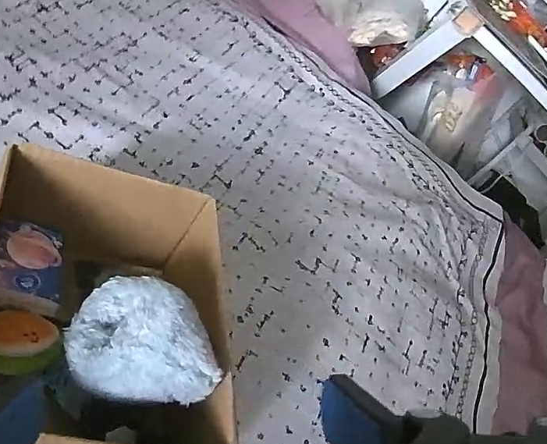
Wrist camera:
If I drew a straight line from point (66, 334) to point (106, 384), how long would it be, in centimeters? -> ~4.3 centimeters
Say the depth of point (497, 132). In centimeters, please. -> ~135.8 centimeters
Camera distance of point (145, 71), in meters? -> ~0.627 meters
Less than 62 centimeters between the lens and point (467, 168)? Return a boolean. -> False
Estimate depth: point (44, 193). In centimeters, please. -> ~38.5 centimeters
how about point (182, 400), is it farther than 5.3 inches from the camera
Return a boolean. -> True
